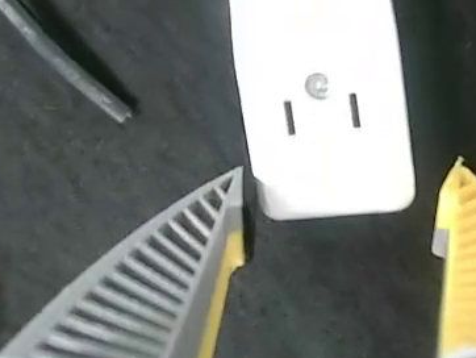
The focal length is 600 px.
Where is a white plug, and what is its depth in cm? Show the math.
Location: (316, 46)
Endpoints: (237, 74), (399, 50)
Size in the image = √((399 − 237)² + (74 − 50)²) = 164 px
True size ≈ 2.9 cm
Depth = focal length × true size ÷ size in the image = 600 × 2.9 ÷ 164 = 10.6 cm
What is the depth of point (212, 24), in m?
0.135
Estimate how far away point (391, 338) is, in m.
0.136
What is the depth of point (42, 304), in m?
0.157
